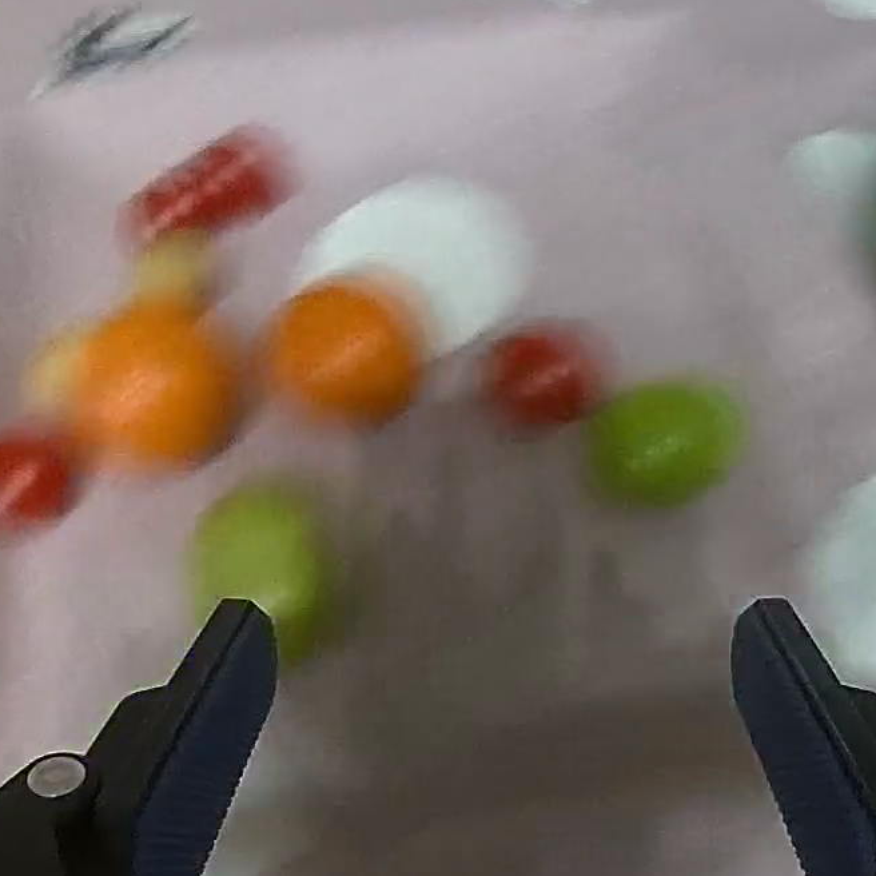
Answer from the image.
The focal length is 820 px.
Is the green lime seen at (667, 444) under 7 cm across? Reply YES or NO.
YES.
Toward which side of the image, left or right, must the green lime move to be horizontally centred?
left
